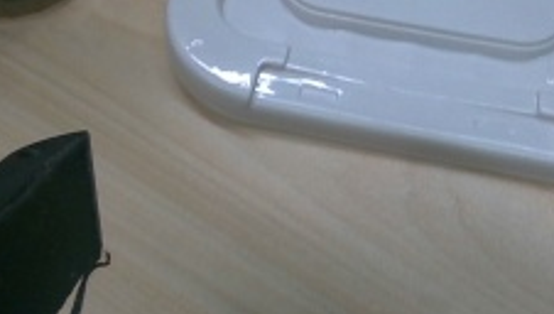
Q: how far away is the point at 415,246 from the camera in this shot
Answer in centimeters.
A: 15.2cm
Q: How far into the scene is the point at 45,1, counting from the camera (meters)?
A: 0.193m
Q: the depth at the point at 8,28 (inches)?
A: 7.4in
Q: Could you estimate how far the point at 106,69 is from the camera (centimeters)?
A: 18.0cm
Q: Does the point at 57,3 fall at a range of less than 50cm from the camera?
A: yes
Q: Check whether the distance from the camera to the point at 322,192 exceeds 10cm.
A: yes
